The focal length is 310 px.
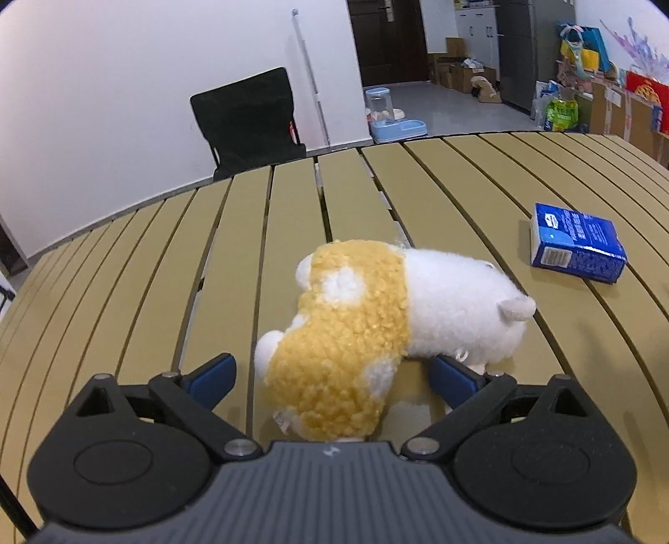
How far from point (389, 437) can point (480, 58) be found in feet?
12.44

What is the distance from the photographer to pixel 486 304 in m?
0.13

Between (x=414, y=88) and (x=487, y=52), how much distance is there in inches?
38.17

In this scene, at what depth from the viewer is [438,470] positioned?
5.1cm

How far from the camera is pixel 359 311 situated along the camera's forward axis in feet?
0.42

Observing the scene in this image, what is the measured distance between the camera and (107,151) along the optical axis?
4.305ft

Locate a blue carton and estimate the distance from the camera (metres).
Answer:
[577,243], 0.161 metres

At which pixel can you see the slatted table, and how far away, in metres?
[234, 268], 0.250 metres

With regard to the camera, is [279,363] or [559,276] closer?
[279,363]

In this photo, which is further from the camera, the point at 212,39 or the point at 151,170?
the point at 151,170

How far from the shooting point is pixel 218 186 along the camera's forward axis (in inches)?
15.48

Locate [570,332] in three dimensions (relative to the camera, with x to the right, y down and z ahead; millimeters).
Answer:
(142, 31, 145)

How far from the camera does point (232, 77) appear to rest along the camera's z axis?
3.986 feet

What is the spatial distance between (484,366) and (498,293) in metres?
0.04

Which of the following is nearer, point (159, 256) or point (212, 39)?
point (159, 256)

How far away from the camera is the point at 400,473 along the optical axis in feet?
0.17

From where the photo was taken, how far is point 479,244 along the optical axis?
215mm

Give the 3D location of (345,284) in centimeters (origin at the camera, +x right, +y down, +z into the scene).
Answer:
(0.6, 0.2, 13.5)

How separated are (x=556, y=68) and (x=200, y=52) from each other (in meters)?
2.42
